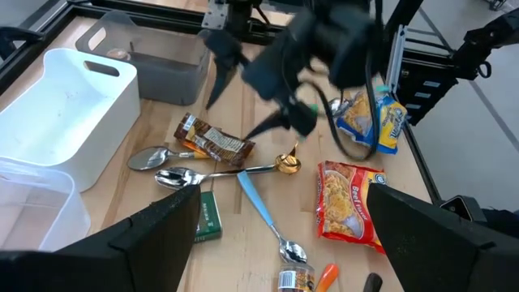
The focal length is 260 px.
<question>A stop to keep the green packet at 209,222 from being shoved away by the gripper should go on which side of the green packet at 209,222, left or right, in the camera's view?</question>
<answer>left</answer>
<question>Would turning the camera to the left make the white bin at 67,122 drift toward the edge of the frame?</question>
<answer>no</answer>
